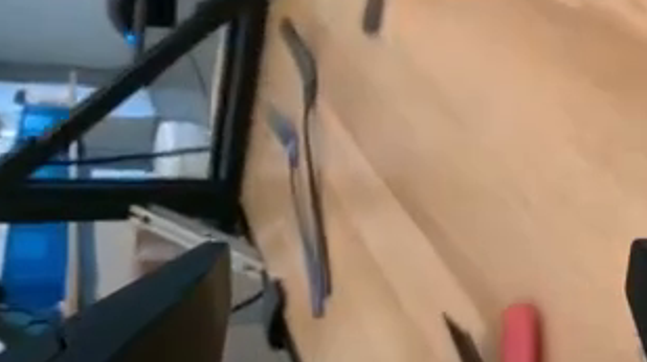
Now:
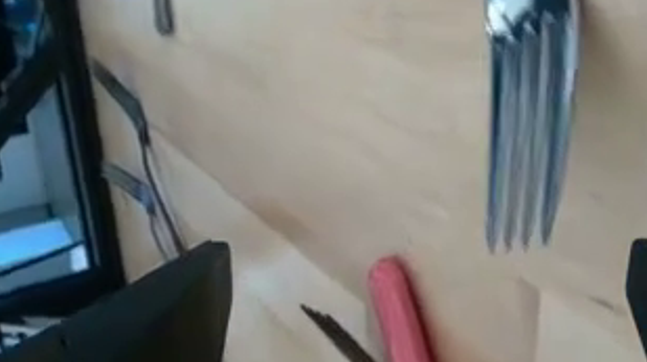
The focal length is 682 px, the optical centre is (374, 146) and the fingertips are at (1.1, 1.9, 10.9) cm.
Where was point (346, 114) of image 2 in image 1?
[527, 179]
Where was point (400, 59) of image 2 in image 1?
[596, 168]
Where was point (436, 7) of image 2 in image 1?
[642, 148]
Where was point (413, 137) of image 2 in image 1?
[584, 226]
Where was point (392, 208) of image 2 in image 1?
[541, 264]
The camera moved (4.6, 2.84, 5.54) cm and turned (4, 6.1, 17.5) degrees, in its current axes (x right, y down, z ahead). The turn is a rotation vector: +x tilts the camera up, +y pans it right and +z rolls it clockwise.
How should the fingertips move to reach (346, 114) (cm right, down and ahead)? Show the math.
In image 1: (527, 179)
Lens distortion: small
With the camera's turn undone = (527, 179) rotated by (-4, -6.1, -17.5) degrees = (464, 189)
Shift in x = 464 - 346 = 118 px
Pixels from centre = 464 - 374 = 90 px
Depth = (focal length * move right - pixels from centre * move ahead) / shift = (682 * 4.6 - 90 * 5.54) / 118 = (3137.2 - 498.6) / 118 = 2638.6 / 118 = 22.4 cm
Right of the camera = (x - centre x) * depth / focal length = (346 - 374) * 22.4 / 682 = -0.9 cm
Down from the camera = (y - centre y) * depth / focal length = (114 - 146) * 22.4 / 682 = -1.1 cm
From the fingertips = (right, down, depth) - fingertips = (-0.9, -1.1, 22.4) - (1.1, 1.9, 10.9) = (-2.0, -3.0, 11.5) cm
Between the fingers? no
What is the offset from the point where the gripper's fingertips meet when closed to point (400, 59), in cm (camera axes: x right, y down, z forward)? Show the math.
In image 1: (596, 168)
Lens distortion: small
With the camera's turn undone = (596, 168) rotated by (-4, -6.1, -17.5) degrees = (523, 159)
Shift in x = 523 - 400 = 123 px
Pixels from centre = 523 - 374 = 149 px
Depth = (focal length * move right - pixels from centre * move ahead) / shift = (682 * 4.6 - 149 * 5.54) / 123 = (3137.2 - 825.46) / 123 = 2311.74 / 123 = 18.8 cm
Right of the camera = (x - centre x) * depth / focal length = (400 - 374) * 18.8 / 682 = 0.7 cm
Down from the camera = (y - centre y) * depth / focal length = (59 - 146) * 18.8 / 682 = -2.4 cm
From the fingertips = (right, down, depth) - fingertips = (0.7, -2.4, 18.8) - (1.1, 1.9, 10.9) = (-0.4, -4.3, 7.9) cm
Between the fingers? no
